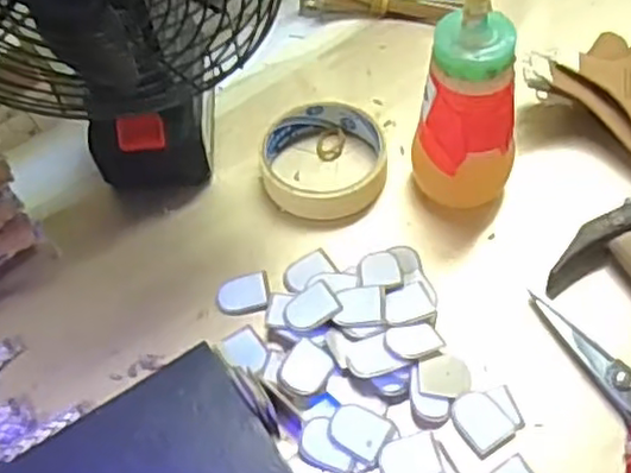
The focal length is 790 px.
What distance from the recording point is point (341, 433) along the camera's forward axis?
0.43 metres

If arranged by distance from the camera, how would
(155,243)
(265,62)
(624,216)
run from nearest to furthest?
1. (624,216)
2. (155,243)
3. (265,62)

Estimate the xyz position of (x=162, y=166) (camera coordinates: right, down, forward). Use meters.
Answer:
(-0.100, -0.045, 0.515)

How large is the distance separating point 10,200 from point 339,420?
252 mm

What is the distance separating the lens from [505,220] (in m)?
0.51

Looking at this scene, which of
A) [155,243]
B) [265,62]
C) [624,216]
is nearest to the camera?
[624,216]

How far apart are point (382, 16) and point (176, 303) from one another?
0.29m

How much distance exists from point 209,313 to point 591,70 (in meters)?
0.31

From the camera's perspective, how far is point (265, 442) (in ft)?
1.36

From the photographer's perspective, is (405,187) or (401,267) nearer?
(401,267)

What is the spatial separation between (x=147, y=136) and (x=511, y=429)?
28.2cm

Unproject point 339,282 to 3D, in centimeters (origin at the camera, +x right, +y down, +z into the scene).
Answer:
(1.4, 2.8, 47.7)

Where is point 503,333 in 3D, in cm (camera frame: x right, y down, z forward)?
(11.1, 5.7, 46.5)

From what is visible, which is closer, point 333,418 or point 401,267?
point 333,418

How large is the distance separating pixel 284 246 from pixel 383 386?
0.400ft

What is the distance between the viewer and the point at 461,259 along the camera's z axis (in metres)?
0.50

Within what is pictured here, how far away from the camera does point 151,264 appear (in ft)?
1.69

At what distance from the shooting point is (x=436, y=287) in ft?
1.60

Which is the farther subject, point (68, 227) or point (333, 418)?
point (68, 227)

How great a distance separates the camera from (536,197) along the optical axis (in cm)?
51.7

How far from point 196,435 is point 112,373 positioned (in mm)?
85

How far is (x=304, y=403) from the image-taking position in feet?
1.46

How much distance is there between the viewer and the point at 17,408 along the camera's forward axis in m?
0.46
